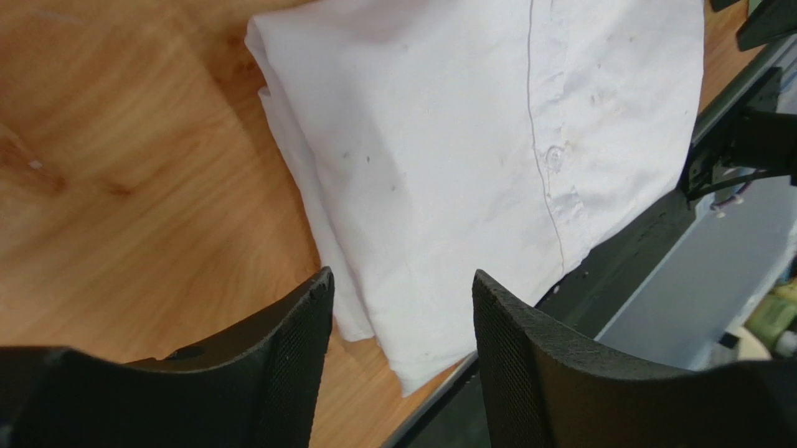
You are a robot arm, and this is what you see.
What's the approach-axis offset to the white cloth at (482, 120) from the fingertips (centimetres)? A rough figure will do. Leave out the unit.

9

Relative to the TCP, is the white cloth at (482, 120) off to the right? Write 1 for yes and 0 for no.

1

